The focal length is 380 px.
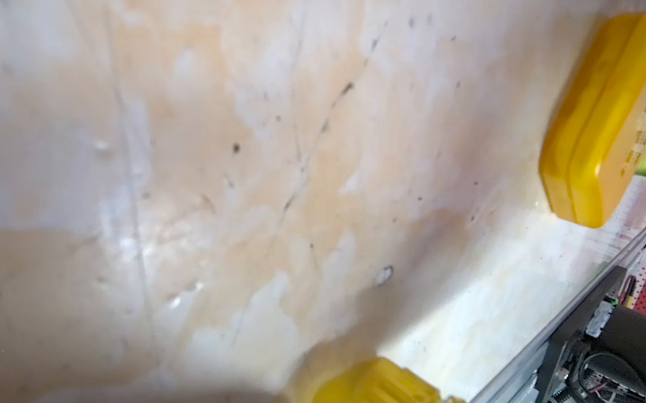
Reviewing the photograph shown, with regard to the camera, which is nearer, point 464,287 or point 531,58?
point 531,58

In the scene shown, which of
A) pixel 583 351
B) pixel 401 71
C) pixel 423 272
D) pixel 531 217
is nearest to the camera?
pixel 401 71

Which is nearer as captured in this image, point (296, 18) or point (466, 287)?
point (296, 18)

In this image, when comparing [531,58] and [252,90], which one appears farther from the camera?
[531,58]

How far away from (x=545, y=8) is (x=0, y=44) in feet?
0.468

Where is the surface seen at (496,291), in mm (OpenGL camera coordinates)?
(80, -41, -188)

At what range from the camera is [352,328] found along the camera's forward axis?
4.22 inches

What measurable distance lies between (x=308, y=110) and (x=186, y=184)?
1.06 inches

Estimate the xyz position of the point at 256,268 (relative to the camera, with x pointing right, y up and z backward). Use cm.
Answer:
(-1.4, -1.3, -7.4)

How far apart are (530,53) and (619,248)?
0.388 meters

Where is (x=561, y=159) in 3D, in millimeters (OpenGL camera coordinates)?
(94, 15, -167)

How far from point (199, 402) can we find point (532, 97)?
0.142 meters

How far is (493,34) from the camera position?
0.370 ft

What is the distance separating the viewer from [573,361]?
13.71 inches

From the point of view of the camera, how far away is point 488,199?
14.6 cm

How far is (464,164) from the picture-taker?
0.409ft

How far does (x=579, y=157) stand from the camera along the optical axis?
164mm

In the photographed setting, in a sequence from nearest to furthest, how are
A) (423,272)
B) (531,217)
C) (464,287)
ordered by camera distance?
(423,272) → (464,287) → (531,217)

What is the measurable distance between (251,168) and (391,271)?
0.062 metres

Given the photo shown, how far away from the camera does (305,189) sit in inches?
3.06

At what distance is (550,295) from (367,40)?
0.257m

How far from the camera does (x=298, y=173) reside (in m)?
0.075

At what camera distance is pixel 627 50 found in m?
0.167
